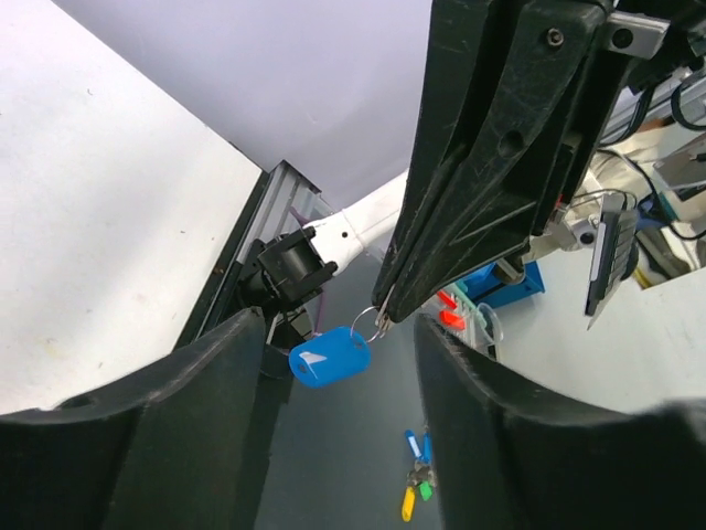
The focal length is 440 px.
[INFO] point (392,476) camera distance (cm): 63
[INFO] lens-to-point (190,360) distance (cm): 10
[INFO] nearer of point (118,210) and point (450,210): point (450,210)
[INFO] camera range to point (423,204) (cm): 17
